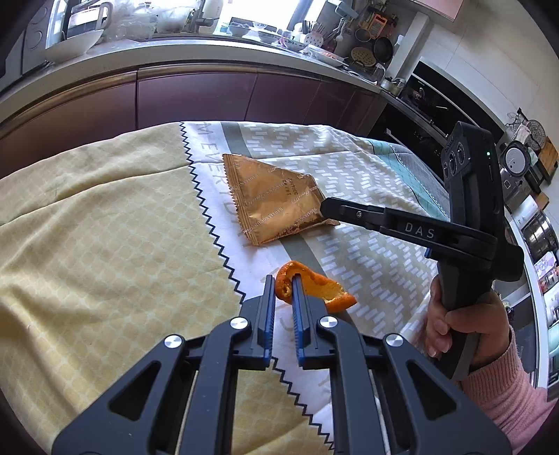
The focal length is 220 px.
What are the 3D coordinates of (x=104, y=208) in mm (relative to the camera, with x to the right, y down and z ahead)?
(-148, -15, 134)

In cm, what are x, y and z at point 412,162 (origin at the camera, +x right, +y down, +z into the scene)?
(33.1, -15.9, 44.9)

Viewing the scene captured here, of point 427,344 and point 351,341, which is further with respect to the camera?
point 427,344

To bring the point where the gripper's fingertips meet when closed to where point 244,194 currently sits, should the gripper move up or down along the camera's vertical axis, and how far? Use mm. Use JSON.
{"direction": "up", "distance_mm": 61}

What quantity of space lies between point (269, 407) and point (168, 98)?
1.817 feet

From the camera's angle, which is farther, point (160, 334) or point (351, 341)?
point (160, 334)

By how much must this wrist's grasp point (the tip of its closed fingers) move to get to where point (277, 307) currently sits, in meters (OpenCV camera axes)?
(-0.002, 0.023, 0.012)

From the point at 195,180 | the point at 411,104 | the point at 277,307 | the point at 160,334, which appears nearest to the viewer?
the point at 160,334

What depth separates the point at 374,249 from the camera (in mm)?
214

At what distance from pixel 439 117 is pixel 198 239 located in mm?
1545

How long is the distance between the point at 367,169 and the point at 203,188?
25.2 cm

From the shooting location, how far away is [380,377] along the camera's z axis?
0.182 feet

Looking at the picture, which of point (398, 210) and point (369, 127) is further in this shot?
point (369, 127)

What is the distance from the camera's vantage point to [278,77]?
1.832 ft

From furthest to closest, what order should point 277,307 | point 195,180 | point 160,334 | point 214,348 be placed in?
point 195,180, point 277,307, point 160,334, point 214,348

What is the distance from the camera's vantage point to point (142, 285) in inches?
4.59

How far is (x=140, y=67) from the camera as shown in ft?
0.904

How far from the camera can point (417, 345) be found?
150 mm

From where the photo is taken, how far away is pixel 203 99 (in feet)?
1.486

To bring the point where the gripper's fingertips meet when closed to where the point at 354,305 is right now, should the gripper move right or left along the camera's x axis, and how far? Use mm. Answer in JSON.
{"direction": "right", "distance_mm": 61}

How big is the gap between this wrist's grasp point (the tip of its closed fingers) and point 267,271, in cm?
2.9

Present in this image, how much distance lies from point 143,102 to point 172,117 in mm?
93

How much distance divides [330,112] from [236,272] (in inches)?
39.88

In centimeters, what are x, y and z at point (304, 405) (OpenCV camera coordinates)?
(1.5, 11.6, 10.2)

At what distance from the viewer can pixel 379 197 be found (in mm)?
279

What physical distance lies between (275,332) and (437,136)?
1403mm

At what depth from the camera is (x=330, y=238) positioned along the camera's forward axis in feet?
0.659
